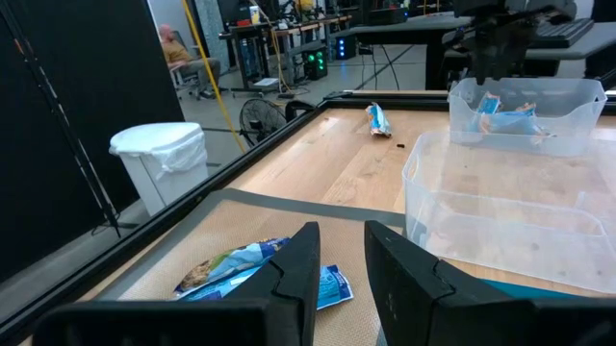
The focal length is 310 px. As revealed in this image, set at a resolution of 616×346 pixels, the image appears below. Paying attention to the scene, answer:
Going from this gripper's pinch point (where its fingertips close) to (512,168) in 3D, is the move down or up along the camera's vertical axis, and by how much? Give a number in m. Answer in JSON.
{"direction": "up", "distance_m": 0.030}

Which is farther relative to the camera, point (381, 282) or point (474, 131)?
point (474, 131)

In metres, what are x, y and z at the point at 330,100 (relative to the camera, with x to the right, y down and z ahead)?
(0.051, -0.196, 0.803)

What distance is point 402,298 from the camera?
0.233 ft

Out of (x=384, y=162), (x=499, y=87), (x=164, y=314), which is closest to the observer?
(x=164, y=314)

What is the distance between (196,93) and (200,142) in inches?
116.36

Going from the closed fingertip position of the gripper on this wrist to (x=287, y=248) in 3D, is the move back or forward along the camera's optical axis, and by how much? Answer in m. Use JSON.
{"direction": "back", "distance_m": 0.029}

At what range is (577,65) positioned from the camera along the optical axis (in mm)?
816

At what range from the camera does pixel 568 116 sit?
0.434 metres

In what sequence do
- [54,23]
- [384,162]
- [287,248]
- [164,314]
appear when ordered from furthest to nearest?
[54,23]
[384,162]
[287,248]
[164,314]

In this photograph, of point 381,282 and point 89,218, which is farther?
point 89,218

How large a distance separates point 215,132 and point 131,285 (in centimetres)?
311.2

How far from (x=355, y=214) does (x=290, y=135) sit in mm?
311

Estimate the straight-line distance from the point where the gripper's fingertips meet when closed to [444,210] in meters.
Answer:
0.216

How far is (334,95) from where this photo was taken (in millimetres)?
846

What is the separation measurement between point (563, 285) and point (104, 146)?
2218 millimetres

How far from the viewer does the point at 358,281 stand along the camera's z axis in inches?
11.76

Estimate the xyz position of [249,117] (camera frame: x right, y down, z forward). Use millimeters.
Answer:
(-456, -439, 2335)

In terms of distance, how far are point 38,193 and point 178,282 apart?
184.5cm

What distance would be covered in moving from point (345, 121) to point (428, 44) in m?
0.650

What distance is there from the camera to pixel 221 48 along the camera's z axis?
4597mm

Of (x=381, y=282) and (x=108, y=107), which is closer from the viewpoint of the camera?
(x=381, y=282)

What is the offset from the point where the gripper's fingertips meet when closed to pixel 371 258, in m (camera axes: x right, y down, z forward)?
(0.008, 0.006, -0.015)

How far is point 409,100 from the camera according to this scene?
0.733m

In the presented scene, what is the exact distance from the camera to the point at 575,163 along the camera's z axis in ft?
1.416

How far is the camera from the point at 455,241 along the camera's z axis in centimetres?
30.2

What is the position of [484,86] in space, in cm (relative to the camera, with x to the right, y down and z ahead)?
(32.3, -16.8, 57.3)
